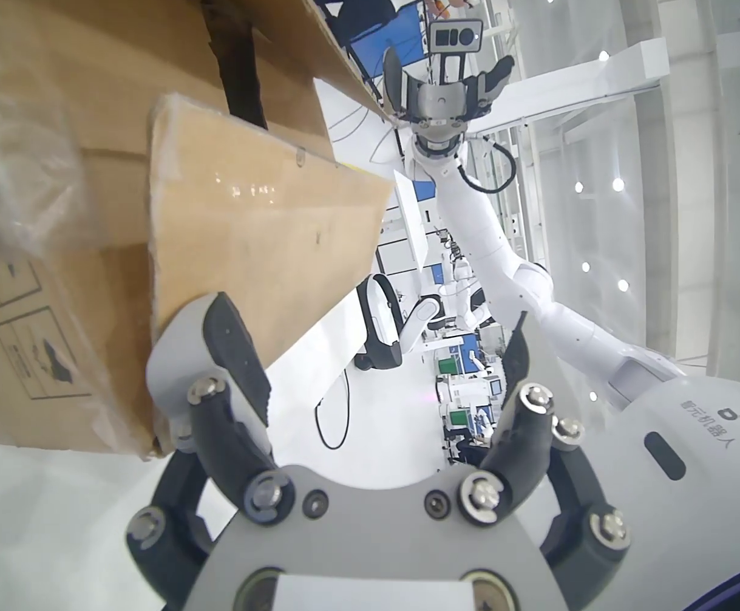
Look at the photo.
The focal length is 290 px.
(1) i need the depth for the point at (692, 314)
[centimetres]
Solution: 423.9 centimetres
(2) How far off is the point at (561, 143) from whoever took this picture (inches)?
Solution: 217.4 inches
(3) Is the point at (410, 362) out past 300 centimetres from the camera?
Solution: Yes
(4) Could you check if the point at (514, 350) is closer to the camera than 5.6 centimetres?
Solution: No
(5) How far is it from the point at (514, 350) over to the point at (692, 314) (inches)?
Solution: 261.8 inches
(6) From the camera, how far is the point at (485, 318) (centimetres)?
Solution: 180.0 centimetres
